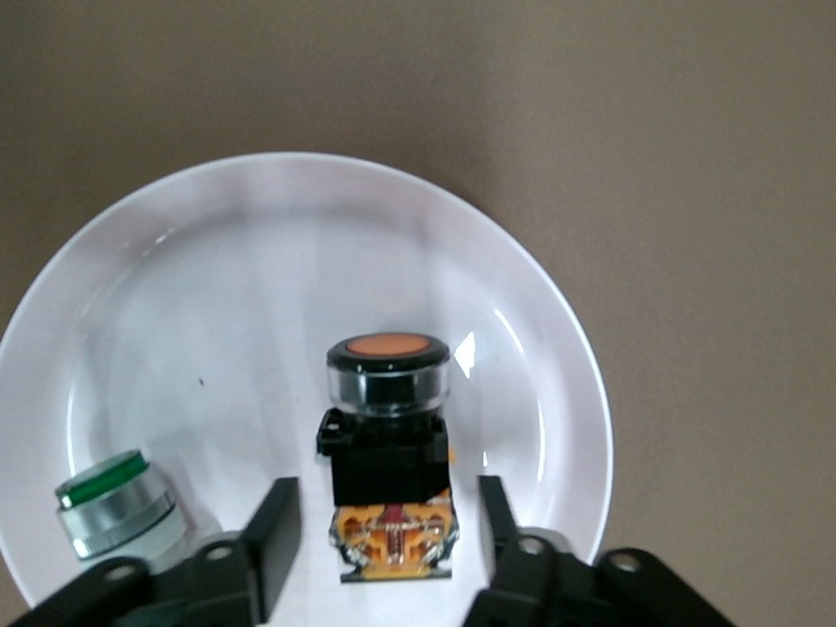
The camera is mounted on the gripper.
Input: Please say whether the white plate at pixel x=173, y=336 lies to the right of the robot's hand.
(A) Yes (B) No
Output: (B) No
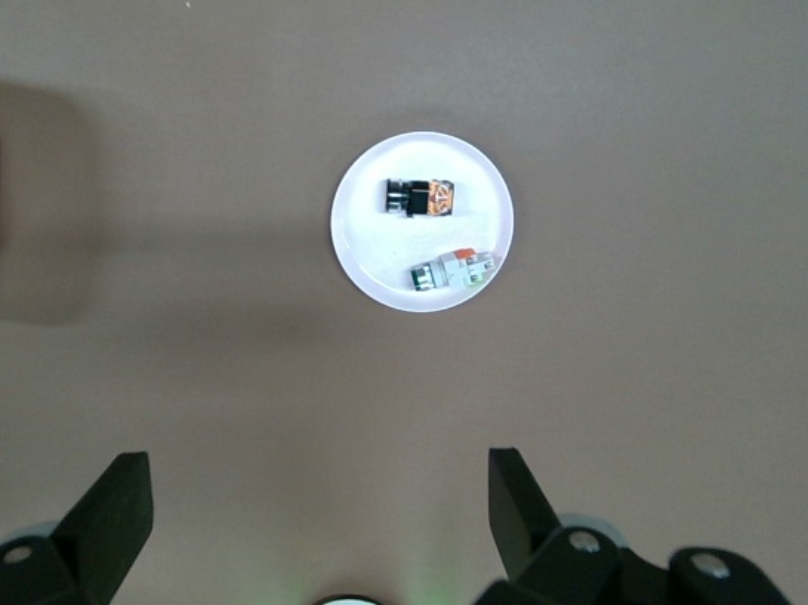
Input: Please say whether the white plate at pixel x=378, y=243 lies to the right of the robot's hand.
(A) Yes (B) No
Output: (A) Yes
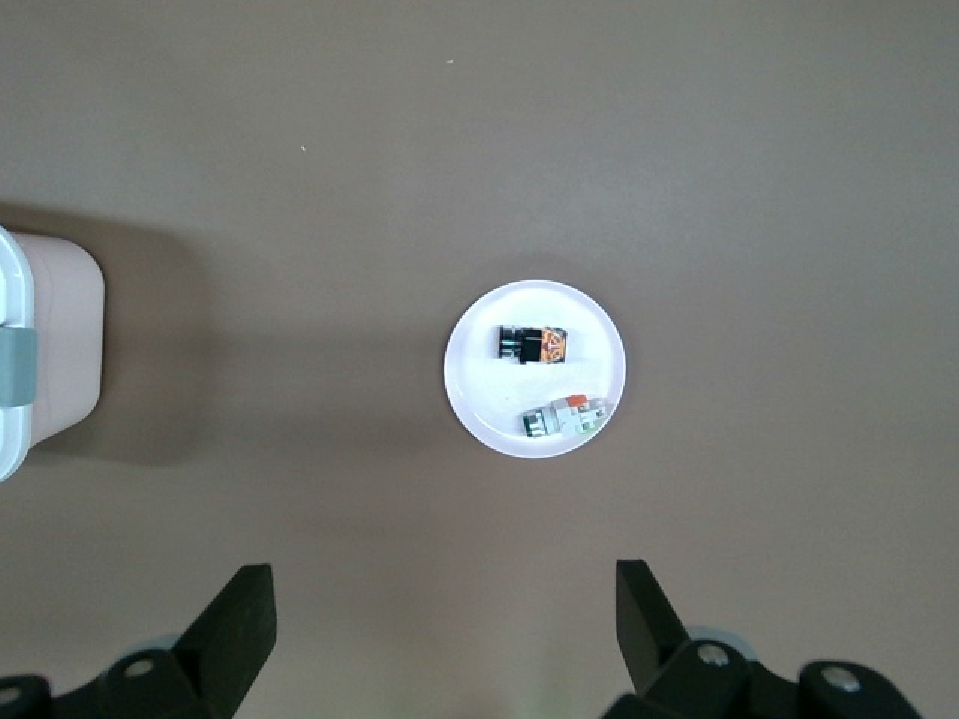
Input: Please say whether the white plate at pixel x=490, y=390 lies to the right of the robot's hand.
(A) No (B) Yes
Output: (B) Yes
